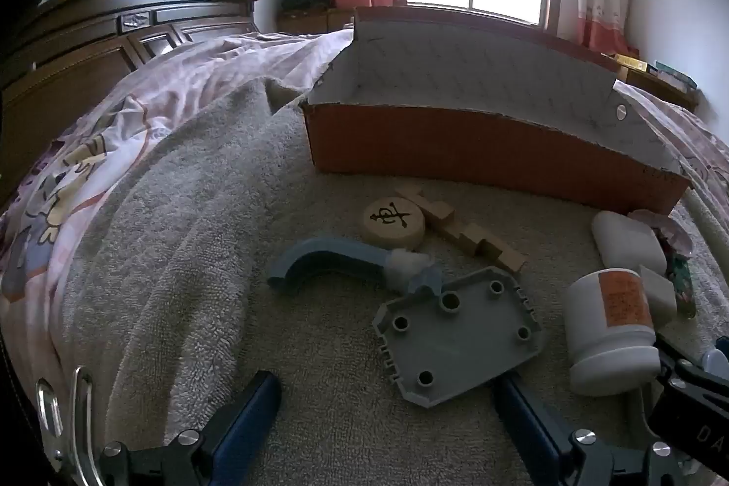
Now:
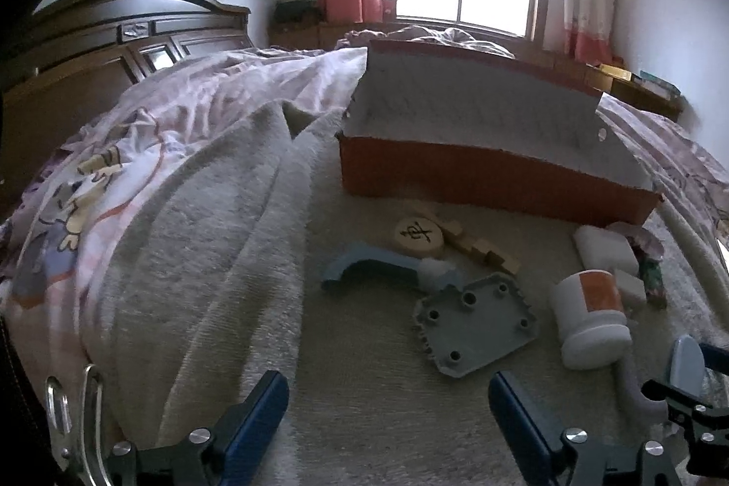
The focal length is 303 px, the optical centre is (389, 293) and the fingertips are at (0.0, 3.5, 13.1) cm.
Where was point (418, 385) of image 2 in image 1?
[377, 414]
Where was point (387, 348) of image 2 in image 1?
[343, 364]
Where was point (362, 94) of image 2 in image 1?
[348, 64]
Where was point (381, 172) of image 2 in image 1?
[355, 145]
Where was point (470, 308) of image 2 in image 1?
[452, 314]
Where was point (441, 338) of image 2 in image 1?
[410, 354]
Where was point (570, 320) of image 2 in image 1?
[585, 336]
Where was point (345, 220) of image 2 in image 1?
[312, 202]
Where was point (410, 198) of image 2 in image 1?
[392, 176]
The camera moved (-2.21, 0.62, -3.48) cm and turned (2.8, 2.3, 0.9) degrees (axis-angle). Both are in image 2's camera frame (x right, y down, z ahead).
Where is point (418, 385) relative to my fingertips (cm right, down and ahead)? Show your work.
Same point in image 1: (377, 414)
Lens distortion: small
Without the rotation = (377, 414) rotated by (-2.8, -2.3, -0.9) degrees = (366, 432)
Shift in x = 366 - 418 = -52 px
Pixels from centre = 366 - 389 = -23 px
Depth = (focal length * move right - pixels from centre * move ahead) / shift = (303 * (-2.21) - (-23) * (-3.48)) / (-52) = (-669.63 - 80.04) / (-52) = -749.67 / (-52) = 14.4 cm
Right of the camera: about 1.4 cm
Down from the camera: about 4.6 cm
From the fingertips = (right, down, depth) - fingertips = (1.4, 4.6, 14.4) - (0.0, 3.5, 13.1) = (1.4, 1.1, 1.3) cm
Between the fingers? maybe
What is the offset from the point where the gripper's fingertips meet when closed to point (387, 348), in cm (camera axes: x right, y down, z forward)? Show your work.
Same point in image 1: (343, 364)
Lens distortion: small
Without the rotation = (343, 364) rotated by (-2.8, -2.3, -0.9) degrees = (331, 381)
Shift in x = 331 - 387 = -56 px
Pixels from centre = 331 - 389 = -58 px
Depth = (focal length * move right - pixels from centre * move ahead) / shift = (303 * (-2.21) - (-58) * (-3.48)) / (-56) = (-669.63 - 201.84) / (-56) = -871.47 / (-56) = 15.6 cm
Right of the camera = (x - centre x) * depth / focal length = (387 - 389) * 15.6 / 303 = -0.1 cm
Down from the camera = (y - centre y) * depth / focal length = (348 - 293) * 15.6 / 303 = 2.8 cm
From the fingertips = (right, down, depth) - fingertips = (-0.1, 2.8, 15.6) - (0.0, 3.5, 13.1) = (-0.1, -0.7, 2.5) cm
Between the fingers? no
